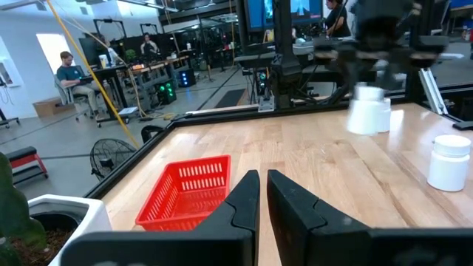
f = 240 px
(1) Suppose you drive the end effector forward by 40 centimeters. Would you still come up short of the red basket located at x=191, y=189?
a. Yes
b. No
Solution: b.
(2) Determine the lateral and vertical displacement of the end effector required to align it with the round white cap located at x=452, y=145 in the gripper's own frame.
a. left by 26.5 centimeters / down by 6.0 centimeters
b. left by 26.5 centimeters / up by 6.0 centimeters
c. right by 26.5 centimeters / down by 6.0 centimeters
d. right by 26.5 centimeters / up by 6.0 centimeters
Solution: c.
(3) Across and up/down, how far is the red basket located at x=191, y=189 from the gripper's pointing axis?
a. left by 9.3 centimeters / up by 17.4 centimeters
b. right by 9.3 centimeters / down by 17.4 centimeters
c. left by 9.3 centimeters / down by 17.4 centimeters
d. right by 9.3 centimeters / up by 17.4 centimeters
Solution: c.
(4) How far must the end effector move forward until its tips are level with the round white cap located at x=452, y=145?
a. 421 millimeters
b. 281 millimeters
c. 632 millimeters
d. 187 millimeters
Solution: d.
